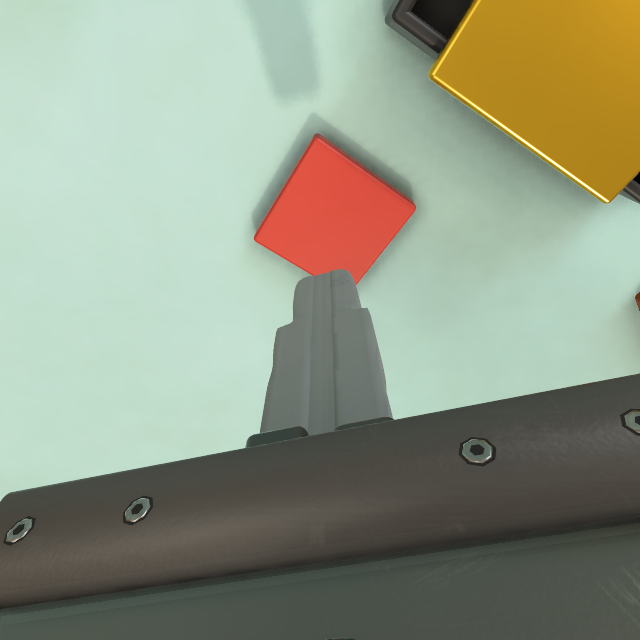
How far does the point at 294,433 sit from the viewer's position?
3.22 inches

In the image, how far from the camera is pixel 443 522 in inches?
1.98

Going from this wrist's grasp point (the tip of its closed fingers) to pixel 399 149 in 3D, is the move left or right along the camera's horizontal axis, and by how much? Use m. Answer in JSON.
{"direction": "right", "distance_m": 0.032}

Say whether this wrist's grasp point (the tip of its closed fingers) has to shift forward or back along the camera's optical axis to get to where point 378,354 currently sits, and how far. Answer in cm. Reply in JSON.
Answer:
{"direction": "back", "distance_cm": 4.0}

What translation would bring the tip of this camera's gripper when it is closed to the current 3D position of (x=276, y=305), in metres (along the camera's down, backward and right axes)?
(0.000, -0.076, -0.027)

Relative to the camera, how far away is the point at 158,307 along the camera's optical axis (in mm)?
230

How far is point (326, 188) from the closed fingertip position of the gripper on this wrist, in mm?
59

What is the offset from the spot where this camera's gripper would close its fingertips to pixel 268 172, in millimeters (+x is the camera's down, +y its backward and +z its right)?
(-58, -39, -27)

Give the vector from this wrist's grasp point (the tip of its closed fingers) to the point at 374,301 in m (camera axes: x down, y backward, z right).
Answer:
(-0.002, -0.074, 0.026)

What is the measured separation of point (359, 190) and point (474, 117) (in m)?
0.06

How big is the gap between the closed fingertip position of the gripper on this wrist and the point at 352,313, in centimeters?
3.5

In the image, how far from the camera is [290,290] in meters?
0.22

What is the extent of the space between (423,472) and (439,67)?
14.0cm

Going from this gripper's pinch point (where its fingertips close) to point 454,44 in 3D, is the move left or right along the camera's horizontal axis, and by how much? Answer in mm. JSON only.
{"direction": "right", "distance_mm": 41}

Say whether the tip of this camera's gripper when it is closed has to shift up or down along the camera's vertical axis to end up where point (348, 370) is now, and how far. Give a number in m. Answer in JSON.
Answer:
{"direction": "down", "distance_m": 0.020}

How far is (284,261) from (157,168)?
7.1cm

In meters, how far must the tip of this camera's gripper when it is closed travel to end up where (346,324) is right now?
0.04

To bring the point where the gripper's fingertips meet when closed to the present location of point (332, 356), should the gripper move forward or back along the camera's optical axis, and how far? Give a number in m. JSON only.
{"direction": "back", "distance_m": 0.047}

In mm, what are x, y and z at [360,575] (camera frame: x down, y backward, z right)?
(28, -47, 5)

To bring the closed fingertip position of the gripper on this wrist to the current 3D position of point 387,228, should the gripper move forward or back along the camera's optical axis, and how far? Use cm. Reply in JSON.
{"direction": "forward", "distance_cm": 4.2}
